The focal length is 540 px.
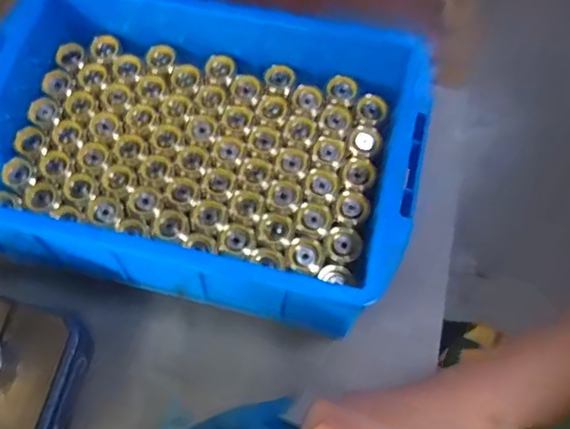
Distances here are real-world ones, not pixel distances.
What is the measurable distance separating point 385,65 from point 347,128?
2.27 inches

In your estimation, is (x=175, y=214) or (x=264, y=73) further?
(x=264, y=73)

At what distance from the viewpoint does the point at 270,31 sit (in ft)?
1.608

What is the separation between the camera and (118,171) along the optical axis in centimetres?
45.6

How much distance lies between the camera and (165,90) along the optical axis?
50.4 centimetres

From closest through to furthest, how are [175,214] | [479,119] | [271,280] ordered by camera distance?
1. [271,280]
2. [175,214]
3. [479,119]

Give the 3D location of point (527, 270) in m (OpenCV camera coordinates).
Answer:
(0.491, 0.120, 1.160)

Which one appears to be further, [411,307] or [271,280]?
[411,307]

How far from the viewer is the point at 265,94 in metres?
0.494

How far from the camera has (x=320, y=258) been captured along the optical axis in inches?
17.08

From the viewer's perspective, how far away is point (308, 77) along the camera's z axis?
20.64 inches

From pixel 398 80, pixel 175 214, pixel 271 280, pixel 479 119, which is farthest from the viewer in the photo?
pixel 479 119

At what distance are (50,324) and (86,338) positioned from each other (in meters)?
0.043

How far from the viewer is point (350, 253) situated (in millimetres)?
431

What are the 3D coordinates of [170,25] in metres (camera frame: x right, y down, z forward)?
(-0.105, -0.166, 0.504)

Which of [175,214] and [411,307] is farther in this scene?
[411,307]

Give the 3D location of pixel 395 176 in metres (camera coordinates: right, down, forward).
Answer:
(0.087, -0.028, 0.456)

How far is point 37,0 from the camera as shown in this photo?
481 mm

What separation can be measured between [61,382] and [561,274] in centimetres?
107.5

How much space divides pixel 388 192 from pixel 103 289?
256 millimetres

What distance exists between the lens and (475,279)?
1.114 meters

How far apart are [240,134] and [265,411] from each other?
9.30 inches

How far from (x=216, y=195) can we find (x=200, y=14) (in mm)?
160
